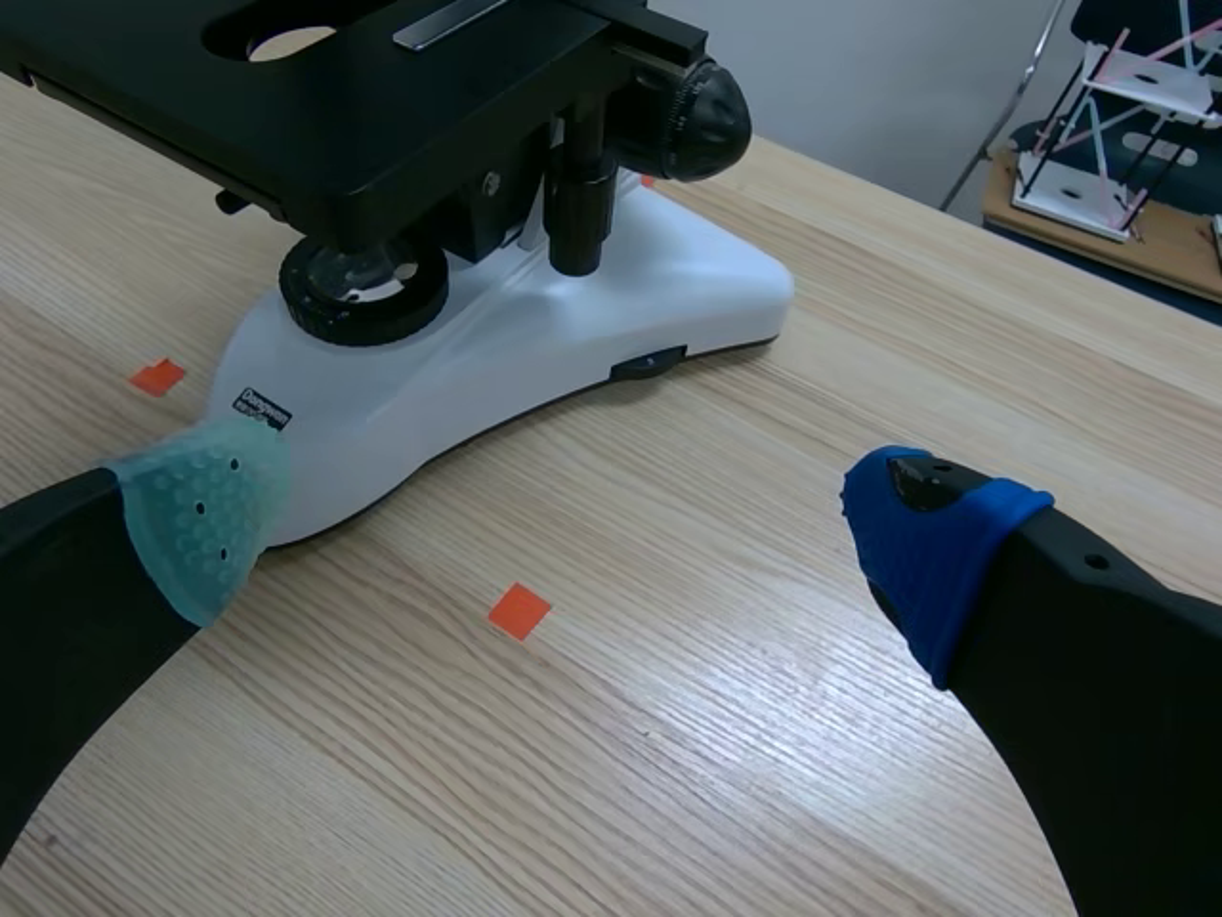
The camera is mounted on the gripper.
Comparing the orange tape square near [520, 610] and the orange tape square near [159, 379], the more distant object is the orange tape square near [159, 379].
